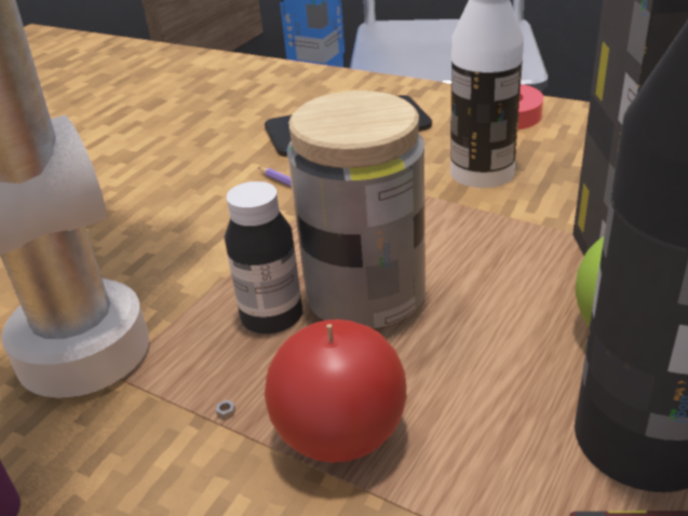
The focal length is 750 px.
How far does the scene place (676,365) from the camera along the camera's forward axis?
321mm

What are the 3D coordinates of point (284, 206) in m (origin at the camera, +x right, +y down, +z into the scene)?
(-0.049, -0.043, 0.624)

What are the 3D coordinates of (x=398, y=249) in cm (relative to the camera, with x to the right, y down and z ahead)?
(3.3, -0.5, 45.2)

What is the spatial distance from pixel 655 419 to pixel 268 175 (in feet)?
1.344

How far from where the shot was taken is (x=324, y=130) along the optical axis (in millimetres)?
426

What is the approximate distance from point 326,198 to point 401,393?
0.120 m

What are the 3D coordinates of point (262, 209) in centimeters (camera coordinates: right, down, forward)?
(-4.8, -2.8, 44.7)

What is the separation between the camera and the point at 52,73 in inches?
35.48

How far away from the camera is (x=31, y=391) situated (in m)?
0.461

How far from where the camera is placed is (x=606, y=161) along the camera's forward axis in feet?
1.553

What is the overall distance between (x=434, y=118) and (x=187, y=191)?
25.5cm

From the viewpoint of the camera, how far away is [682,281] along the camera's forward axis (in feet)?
0.972

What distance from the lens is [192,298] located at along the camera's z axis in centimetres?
53.3

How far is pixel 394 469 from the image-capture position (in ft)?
1.302

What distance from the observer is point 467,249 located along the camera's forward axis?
55.4cm

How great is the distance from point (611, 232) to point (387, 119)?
160mm
